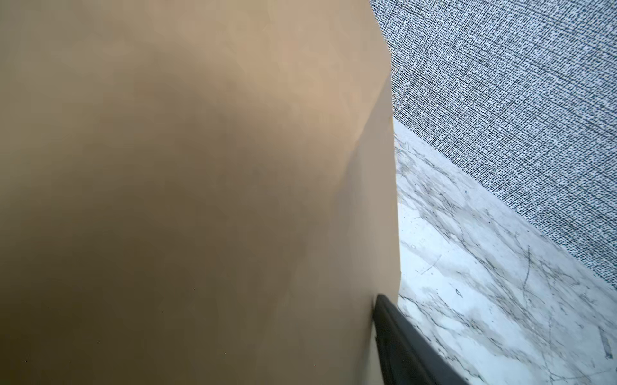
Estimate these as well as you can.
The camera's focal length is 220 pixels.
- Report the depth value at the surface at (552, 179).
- 39.4 centimeters
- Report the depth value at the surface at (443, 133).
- 49.5 centimeters
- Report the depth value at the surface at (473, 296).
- 25.4 centimeters
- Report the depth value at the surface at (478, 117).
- 44.7 centimeters
